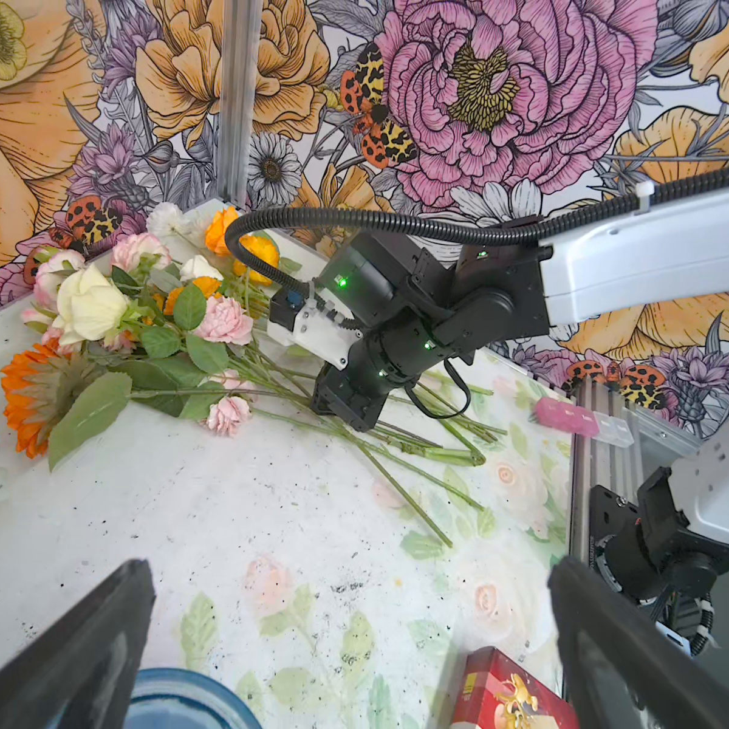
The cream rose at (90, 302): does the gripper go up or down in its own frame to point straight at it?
Down
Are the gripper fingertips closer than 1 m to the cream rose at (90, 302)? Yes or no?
Yes
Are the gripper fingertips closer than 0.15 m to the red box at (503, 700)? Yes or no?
No
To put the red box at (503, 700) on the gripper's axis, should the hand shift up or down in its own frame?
Down
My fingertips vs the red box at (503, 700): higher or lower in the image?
Higher
